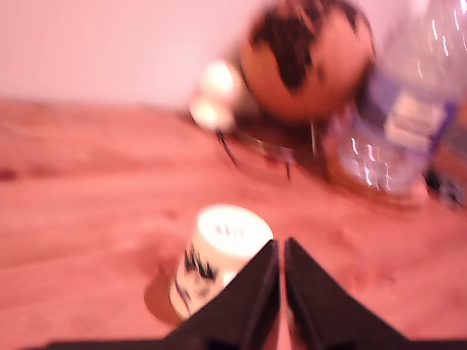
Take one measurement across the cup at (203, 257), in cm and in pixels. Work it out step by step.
Physical size ≈ 10.8 cm
Endpoints: (168, 295), (249, 211)
Size in pixels = √((249 - 168)² + (295 - 211)²) = 117 px
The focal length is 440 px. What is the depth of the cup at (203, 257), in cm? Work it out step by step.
Depth = focal length · physical size / size in pixels = 440 · 10.8 / 117 = 40.6 cm
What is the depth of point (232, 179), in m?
0.675
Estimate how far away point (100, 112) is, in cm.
74.1
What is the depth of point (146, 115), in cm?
79.6
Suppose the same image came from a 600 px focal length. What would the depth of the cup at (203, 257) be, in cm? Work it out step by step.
Depth = focal length · physical size / size in pixels = 600 · 10.8 / 117 = 55.4 cm
